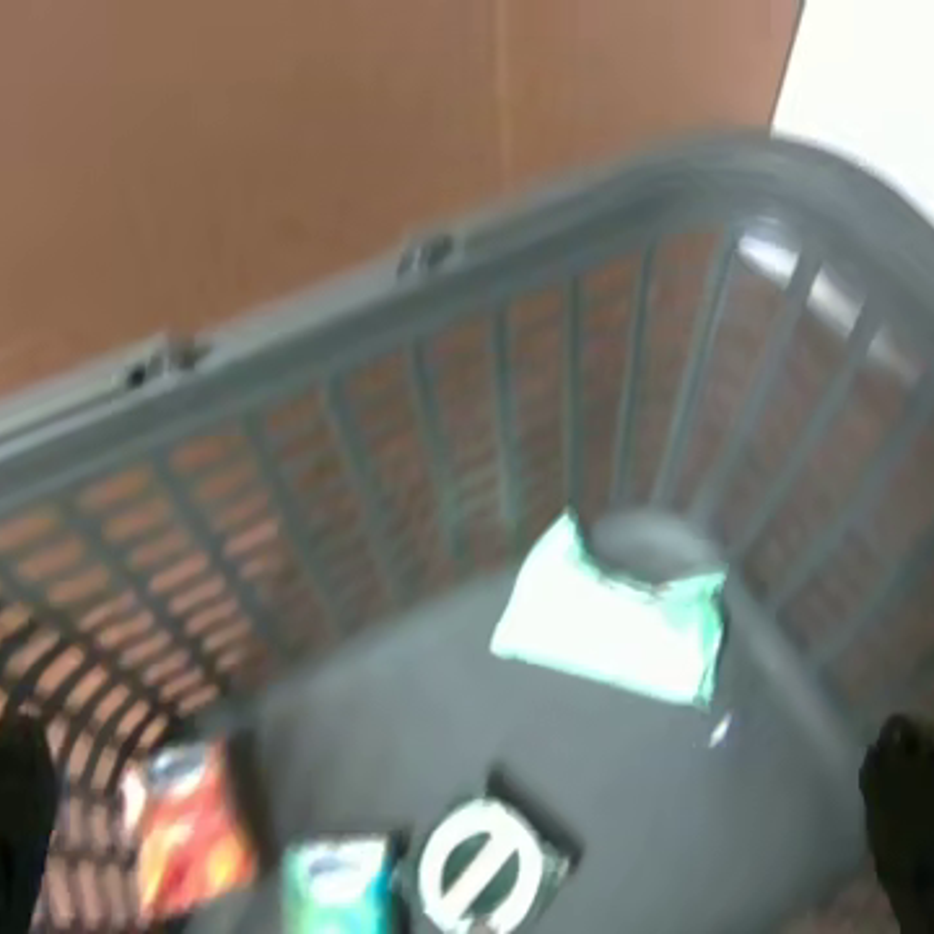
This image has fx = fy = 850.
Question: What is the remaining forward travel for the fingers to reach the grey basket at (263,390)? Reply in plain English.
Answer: The forward distance from the fingertips along the tool axis to the grey basket at (263,390) is 8.7 inches.

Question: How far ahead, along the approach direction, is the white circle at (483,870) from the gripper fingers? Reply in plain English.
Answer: In the gripper's forward direction, the gap from the tips to the white circle at (483,870) measures 8.2 inches.

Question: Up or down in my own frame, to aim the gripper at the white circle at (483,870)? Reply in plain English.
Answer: In the gripper's own frame, pointing straight at the white circle at (483,870) requires the gripper to move down.

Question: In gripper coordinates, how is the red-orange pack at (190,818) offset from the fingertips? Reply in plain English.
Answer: In the tool frame, the red-orange pack at (190,818) is offset from the fingertips by 5.1 inches to the left, 10.6 inches down and 9.0 inches forward.

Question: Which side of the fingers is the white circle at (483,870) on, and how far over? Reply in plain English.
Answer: Measured sideways from the fingers, the position of the white circle at (483,870) is 0.7 inches to the right.

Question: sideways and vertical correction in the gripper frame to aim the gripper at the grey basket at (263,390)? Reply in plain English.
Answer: To center the grey basket at (263,390) on the tool axis, the gripper moves 2.7 inches to the left and 1.5 inches down.

